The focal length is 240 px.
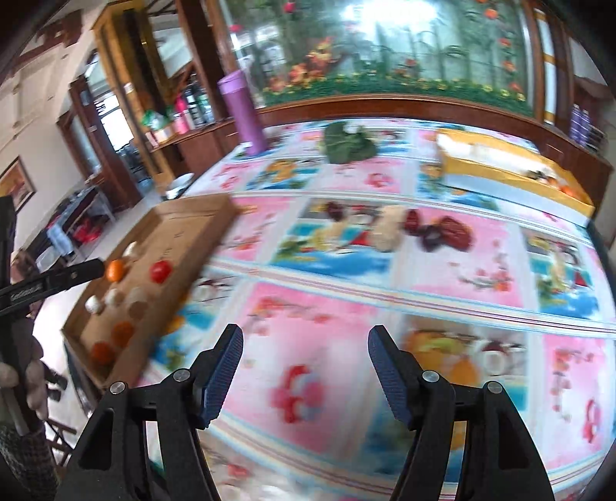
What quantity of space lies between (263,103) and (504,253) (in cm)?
156.8

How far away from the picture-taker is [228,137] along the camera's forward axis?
1.373m

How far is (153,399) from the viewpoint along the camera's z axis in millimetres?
61

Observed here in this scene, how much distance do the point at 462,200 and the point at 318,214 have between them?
0.657 feet

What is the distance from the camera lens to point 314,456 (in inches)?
4.81

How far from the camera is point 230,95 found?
41.5cm

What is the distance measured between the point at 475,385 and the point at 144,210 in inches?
138.78

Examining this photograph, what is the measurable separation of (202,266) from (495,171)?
1.338ft

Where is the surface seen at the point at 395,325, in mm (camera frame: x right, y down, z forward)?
(74, 48, 178)

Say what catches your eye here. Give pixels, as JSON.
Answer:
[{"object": "yellow box", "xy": [510, 177]}]

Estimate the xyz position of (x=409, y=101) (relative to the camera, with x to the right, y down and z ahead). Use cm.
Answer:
(53.8, -84.0, 90.5)

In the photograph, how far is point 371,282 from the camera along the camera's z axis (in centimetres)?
21.2

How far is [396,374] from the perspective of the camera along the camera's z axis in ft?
0.247

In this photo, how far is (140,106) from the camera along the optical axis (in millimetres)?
1324

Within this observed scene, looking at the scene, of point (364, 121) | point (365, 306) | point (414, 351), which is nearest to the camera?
point (414, 351)

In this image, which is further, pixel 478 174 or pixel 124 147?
pixel 124 147

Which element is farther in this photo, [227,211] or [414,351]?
[227,211]

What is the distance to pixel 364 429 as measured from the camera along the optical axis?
129mm
